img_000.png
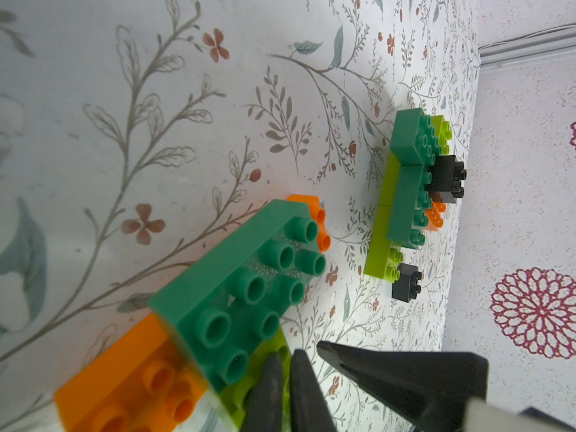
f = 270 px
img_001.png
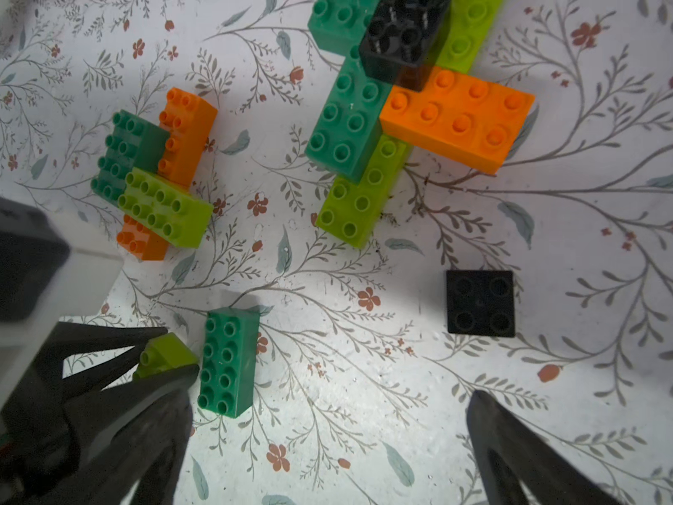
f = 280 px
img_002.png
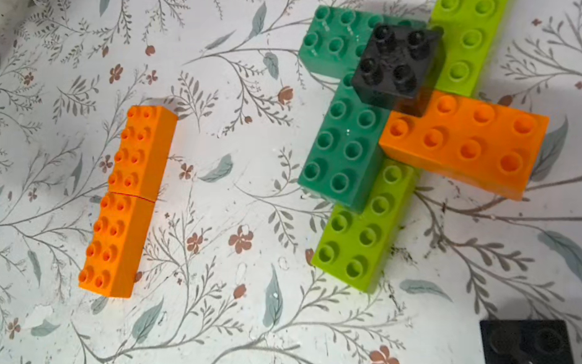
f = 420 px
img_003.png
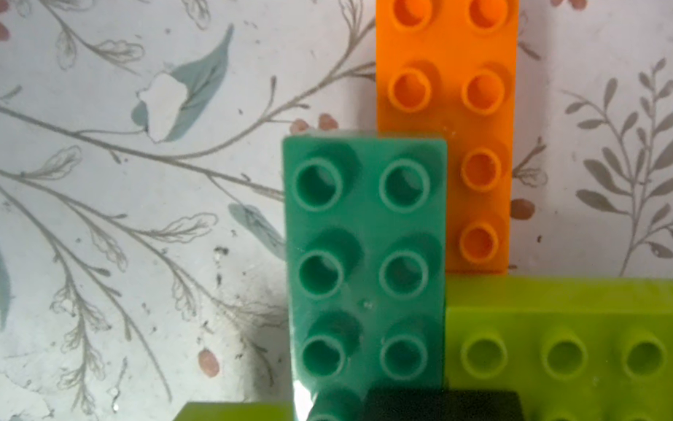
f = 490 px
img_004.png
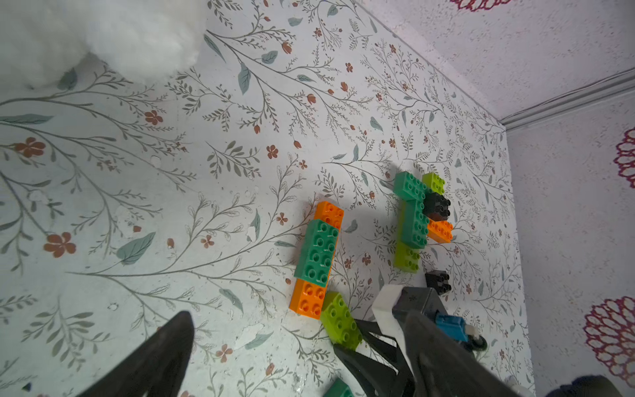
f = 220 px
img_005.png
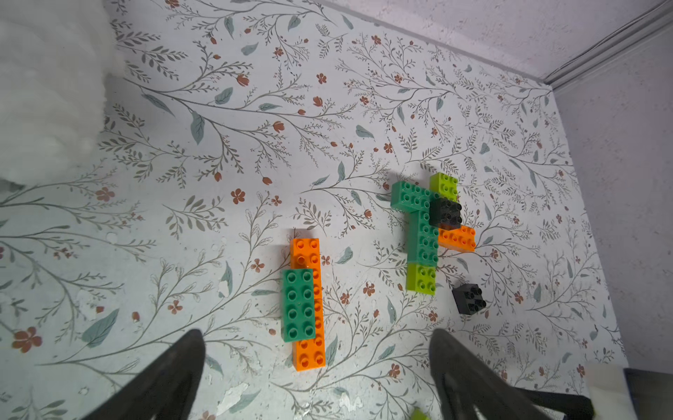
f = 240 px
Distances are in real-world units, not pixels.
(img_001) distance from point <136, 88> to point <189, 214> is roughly 6.5 in
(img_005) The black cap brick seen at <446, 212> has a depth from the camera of 12.0 in.
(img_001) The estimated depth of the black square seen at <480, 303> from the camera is 5.8 in.
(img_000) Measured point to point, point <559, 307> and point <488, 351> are 6.5 in apart.
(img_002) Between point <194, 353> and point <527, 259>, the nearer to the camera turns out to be point <527, 259>.
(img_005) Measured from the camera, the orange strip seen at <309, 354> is 9.7 in away.
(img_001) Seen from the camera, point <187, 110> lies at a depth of 8.4 in.
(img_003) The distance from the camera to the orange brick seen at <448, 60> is 4.0 in.
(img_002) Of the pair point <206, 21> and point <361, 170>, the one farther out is point <206, 21>.
